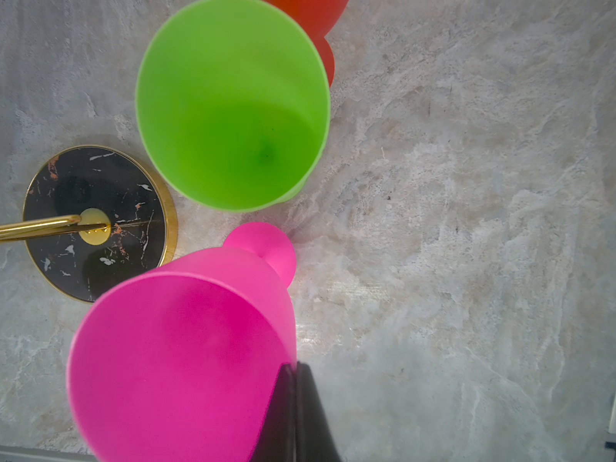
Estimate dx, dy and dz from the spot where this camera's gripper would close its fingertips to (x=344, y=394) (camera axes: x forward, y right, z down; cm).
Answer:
(20.4, 4.4, 12.5)

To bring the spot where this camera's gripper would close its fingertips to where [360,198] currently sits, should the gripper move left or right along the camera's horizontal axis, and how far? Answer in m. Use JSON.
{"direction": "right", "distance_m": 0.058}

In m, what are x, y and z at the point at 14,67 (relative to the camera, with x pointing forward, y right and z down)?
(0.264, -0.315, -0.164)

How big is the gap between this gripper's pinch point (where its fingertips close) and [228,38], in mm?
143

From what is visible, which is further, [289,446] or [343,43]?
[343,43]

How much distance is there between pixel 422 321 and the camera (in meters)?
0.293

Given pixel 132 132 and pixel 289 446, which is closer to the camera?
pixel 289 446

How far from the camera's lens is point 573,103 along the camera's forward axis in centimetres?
27.8

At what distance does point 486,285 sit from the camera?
11.47 inches

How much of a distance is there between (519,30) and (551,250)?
0.706 feet

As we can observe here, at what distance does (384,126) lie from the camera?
27.6 cm

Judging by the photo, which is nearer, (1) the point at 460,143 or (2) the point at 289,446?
(2) the point at 289,446

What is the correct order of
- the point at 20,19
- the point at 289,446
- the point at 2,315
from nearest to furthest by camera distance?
the point at 289,446, the point at 20,19, the point at 2,315

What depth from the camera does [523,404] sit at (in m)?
0.303

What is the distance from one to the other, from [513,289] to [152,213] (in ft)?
1.291

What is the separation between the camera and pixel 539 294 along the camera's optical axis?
0.293m

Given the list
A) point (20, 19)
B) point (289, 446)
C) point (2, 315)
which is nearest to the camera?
point (289, 446)

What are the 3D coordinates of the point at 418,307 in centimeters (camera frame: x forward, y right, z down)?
(29.2, 12.2, 7.9)

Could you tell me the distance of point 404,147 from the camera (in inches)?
10.94

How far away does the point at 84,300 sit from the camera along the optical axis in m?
0.265

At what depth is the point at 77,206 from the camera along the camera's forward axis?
0.843 ft

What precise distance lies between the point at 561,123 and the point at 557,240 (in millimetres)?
114

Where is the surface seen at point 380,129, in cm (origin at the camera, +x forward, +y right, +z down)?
(27.6, 7.6, -10.0)

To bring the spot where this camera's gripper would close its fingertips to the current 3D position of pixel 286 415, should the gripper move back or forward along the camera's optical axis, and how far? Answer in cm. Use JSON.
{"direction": "back", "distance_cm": 2.7}

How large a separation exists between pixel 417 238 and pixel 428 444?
22.5 centimetres

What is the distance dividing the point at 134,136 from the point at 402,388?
39.6 centimetres
